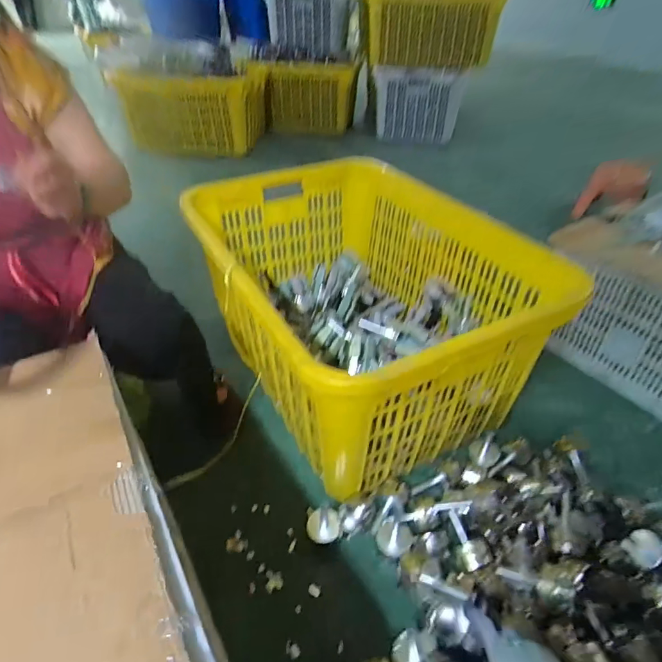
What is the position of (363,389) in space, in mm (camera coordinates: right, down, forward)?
(47, 84, 655)

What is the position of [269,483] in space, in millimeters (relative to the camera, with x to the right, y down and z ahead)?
(-128, 316, 929)

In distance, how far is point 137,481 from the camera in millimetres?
482

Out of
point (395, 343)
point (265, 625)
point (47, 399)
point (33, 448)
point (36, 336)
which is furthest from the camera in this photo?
point (395, 343)

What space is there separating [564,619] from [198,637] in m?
0.570

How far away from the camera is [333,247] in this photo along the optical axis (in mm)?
1470

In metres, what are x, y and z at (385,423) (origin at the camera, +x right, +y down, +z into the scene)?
(0.095, 0.159, 0.779)

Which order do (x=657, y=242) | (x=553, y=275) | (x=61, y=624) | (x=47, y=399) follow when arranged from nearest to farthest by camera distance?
(x=61, y=624), (x=47, y=399), (x=553, y=275), (x=657, y=242)

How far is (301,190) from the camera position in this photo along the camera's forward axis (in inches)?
52.86

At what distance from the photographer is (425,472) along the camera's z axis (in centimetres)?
102.7

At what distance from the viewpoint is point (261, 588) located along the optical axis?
788 millimetres

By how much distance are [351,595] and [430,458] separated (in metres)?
0.338

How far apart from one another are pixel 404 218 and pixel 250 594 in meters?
1.020

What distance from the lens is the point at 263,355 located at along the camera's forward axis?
0.936m

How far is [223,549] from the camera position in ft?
2.787

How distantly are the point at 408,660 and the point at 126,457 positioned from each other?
51.1 cm

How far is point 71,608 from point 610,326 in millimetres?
1437

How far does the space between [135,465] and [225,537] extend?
0.439 meters

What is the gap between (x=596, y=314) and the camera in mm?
1355

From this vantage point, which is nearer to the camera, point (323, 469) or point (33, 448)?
point (33, 448)

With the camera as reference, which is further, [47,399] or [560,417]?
[560,417]

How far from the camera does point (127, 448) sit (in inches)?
20.19

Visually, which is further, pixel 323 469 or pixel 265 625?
pixel 323 469
